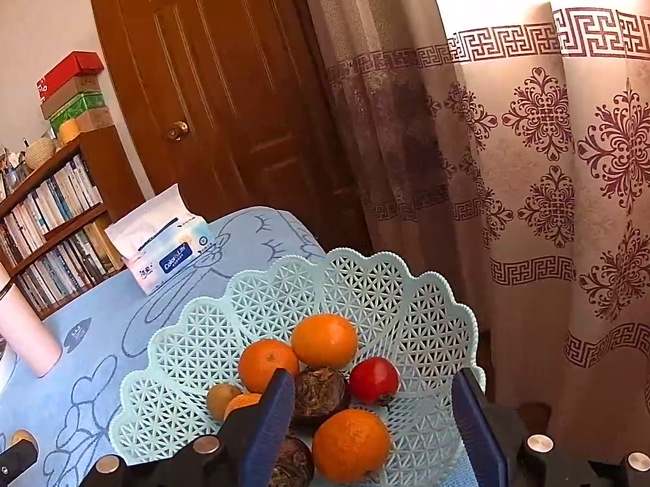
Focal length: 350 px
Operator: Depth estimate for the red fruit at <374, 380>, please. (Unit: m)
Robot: 0.193 m.
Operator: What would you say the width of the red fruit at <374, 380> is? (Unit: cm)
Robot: 2.9 cm.
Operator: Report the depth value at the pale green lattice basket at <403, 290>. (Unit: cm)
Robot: 22.6 cm.
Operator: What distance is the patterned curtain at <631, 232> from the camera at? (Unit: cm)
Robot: 32.2 cm.
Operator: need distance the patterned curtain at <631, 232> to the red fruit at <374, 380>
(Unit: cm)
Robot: 34.6 cm.
